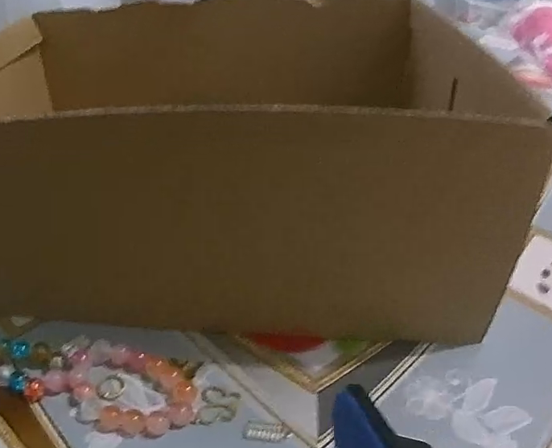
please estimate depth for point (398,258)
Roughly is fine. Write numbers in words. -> Eighteen centimetres
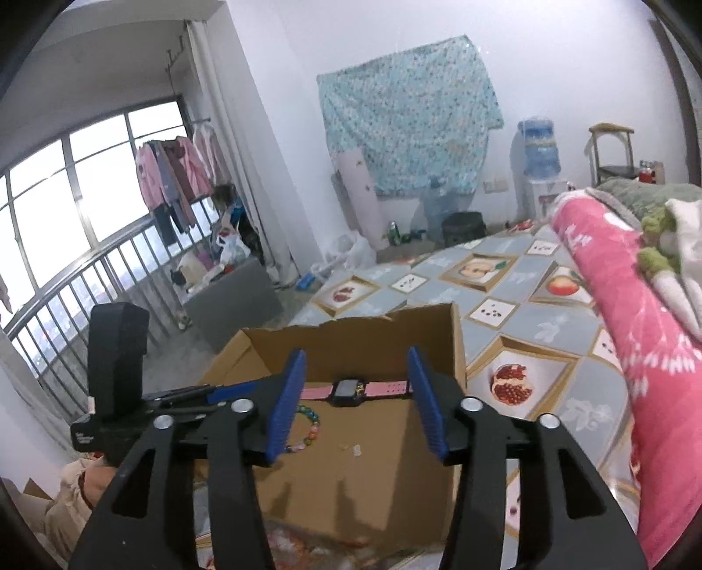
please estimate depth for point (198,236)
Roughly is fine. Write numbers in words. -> Two hundred thirty-two centimetres
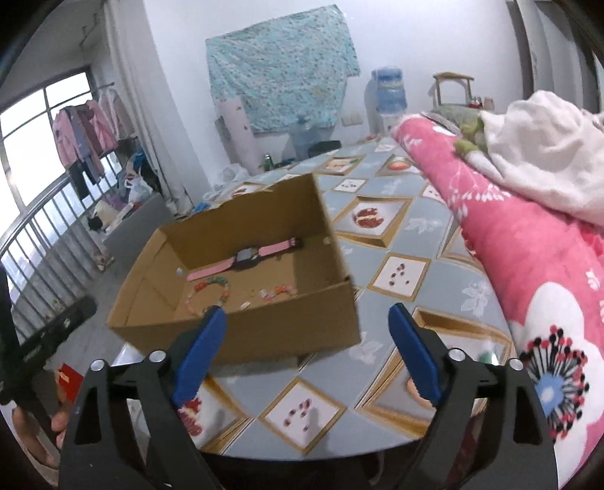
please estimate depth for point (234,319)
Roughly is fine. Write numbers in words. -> Nineteen centimetres
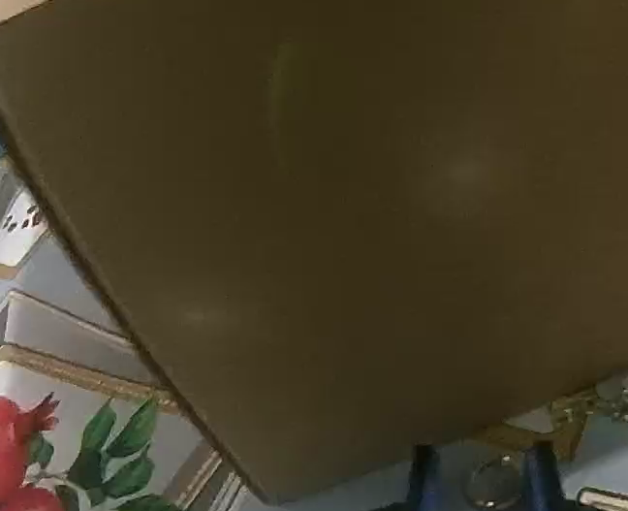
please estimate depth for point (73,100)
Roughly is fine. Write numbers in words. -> Six centimetres
